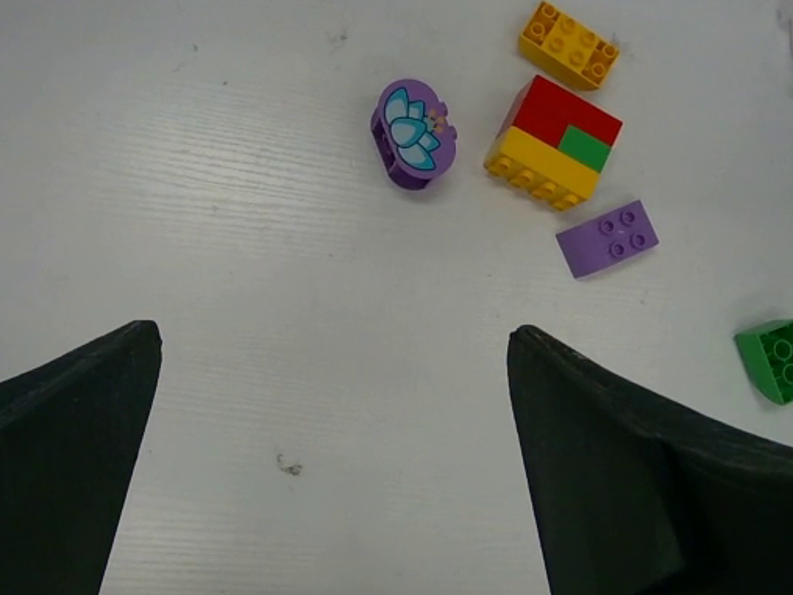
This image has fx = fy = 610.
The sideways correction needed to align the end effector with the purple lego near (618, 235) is 173 mm right.
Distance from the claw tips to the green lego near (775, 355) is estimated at 363 mm.
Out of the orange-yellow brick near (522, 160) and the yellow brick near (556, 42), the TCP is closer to the orange-yellow brick.
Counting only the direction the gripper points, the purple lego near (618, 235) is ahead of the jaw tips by 177 mm.
